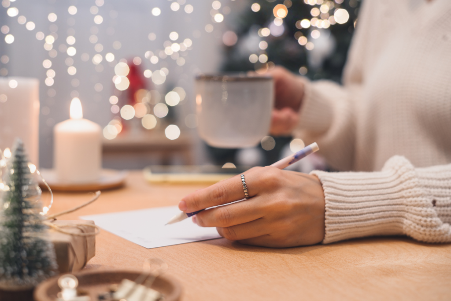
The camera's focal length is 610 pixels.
How long is the pen in reality? Tell me briefly. 0.165 m.
I'm curious how long the white pillar candle at (77,148) is. Tell me briefly. Looks like 0.112 m.
Which object lies further away from the lens, the white pillar candle at (77,148) or the white mug at (233,109)? Tell me briefly. The white pillar candle is farther.
Quick one: is the white mug at (233,109) under 0.04 m wide? No
0.11 m wide hole, the white pillar candle at (77,148) pass or not Yes
